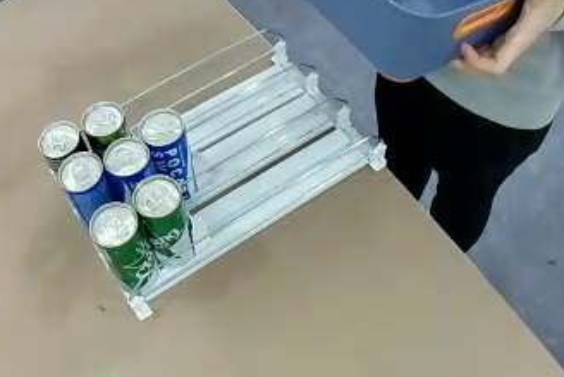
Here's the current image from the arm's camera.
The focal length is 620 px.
(1) Does the green can at (119, 236) surpass 0.093 metres in width? Yes or no?
Solution: No
